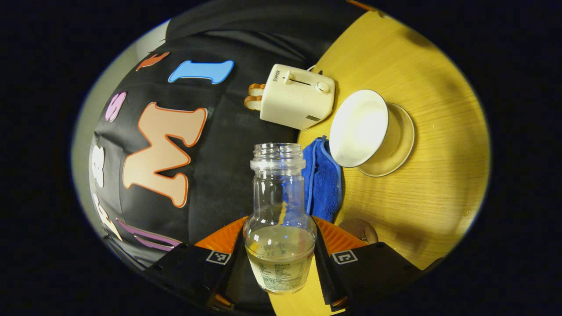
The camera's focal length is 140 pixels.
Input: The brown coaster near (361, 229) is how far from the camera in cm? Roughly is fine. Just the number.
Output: 15
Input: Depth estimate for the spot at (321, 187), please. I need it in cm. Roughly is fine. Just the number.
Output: 24
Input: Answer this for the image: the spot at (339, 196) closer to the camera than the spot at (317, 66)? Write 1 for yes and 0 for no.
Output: 1
